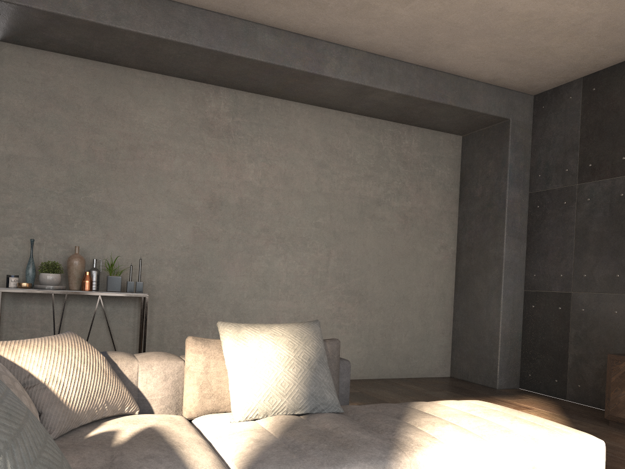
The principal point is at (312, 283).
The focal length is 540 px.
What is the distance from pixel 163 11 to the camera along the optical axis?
4.05 meters

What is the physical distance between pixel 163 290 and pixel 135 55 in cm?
197

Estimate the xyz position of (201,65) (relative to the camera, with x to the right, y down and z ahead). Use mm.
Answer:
(-932, -1836, 4535)

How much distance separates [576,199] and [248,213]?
310 centimetres

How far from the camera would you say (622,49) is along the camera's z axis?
450cm

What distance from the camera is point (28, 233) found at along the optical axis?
437 centimetres

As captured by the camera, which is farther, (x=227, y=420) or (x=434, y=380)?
(x=434, y=380)

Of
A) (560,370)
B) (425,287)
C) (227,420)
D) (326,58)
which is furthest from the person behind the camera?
(425,287)

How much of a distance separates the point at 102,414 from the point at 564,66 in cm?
486

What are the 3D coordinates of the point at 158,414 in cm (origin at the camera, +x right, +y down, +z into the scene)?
(-69, 59, 243)

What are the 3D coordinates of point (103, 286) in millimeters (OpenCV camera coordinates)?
(-1786, 18, 4604)

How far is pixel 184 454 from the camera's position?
1.81m

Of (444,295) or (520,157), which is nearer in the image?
(520,157)

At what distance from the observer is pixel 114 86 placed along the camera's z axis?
461cm

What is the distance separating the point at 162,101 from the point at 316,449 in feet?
12.6

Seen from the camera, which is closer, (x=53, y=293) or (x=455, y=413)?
(x=455, y=413)

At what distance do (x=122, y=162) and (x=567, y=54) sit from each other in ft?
12.9

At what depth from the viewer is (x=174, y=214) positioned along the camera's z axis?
4.84 metres

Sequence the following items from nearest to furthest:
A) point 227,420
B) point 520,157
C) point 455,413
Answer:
point 227,420 < point 455,413 < point 520,157

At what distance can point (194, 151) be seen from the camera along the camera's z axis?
193 inches

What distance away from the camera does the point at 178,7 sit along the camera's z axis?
410 cm

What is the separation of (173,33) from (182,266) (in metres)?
1.92

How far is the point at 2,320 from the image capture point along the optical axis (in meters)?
4.30
